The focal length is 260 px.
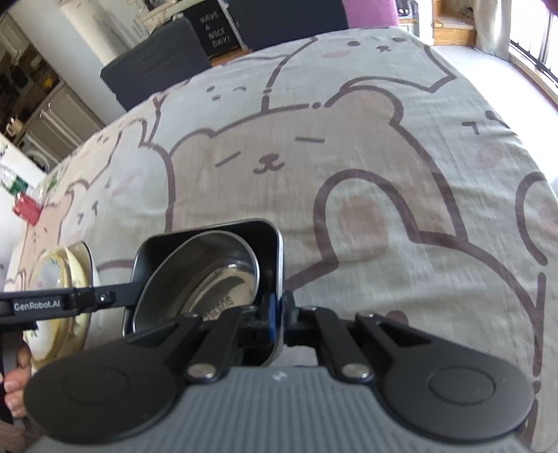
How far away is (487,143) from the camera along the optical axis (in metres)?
0.209

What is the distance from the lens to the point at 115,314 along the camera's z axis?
26.3 centimetres

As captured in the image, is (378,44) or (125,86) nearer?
(378,44)

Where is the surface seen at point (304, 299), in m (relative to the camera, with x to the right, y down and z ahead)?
(0.021, 0.052, 0.209)

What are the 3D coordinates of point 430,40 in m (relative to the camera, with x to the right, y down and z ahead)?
(1.302, -1.685, 1.450)

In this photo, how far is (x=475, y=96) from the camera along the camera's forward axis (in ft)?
0.785

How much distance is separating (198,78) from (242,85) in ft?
0.505

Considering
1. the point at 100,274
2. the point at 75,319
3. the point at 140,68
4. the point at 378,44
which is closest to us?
the point at 75,319

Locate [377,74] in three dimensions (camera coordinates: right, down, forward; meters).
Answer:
(0.145, -0.237, 0.307)

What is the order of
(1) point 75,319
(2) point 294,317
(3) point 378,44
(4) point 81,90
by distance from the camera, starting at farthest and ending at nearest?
(4) point 81,90, (3) point 378,44, (1) point 75,319, (2) point 294,317

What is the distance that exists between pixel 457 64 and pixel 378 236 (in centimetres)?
215.0

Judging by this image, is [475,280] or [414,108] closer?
[475,280]

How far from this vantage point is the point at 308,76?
34.5cm

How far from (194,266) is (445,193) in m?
0.233

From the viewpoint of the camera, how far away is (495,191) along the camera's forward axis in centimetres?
18.8

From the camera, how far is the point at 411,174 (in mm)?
226

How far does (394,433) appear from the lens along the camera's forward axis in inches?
1.38

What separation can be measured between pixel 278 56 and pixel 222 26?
167.9 centimetres

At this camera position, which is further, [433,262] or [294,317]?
[433,262]

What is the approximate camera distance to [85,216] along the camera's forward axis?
380 millimetres

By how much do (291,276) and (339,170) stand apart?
0.118 meters

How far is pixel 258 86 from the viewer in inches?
14.64

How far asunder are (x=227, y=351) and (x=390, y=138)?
0.269 m
